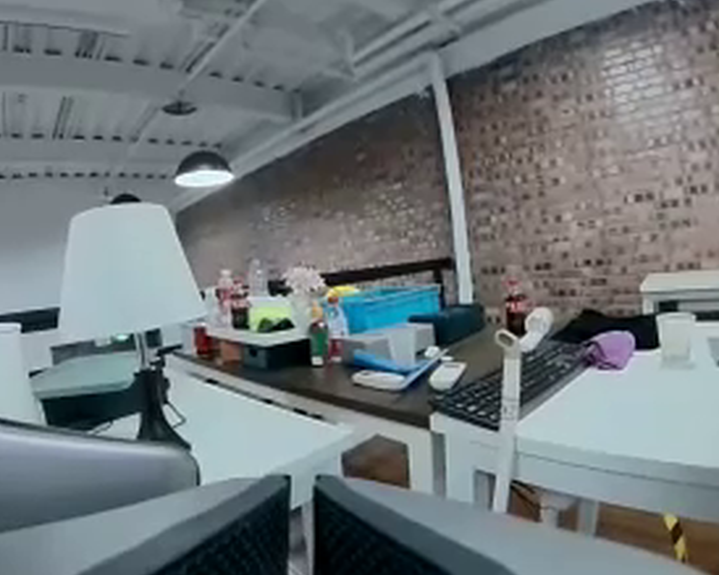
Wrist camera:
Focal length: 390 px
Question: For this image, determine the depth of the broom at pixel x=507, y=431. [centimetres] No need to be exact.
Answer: 50 centimetres.

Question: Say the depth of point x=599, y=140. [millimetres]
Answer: 2289 millimetres.

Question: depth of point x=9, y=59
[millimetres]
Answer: 2019 millimetres.

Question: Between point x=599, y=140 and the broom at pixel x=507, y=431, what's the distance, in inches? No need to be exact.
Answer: 98 inches.

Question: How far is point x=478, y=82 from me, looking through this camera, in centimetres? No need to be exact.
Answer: 275 centimetres.

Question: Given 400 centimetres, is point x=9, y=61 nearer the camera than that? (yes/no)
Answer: Yes.

